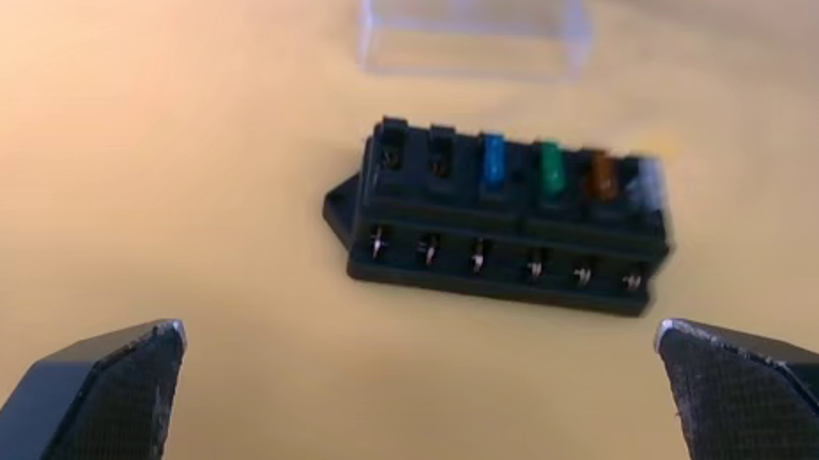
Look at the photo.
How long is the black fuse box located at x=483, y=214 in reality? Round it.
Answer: close to 10 cm
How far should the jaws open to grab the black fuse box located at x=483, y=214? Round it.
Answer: 5 cm wide.
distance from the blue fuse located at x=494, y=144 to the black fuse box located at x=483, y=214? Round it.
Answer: 2 cm
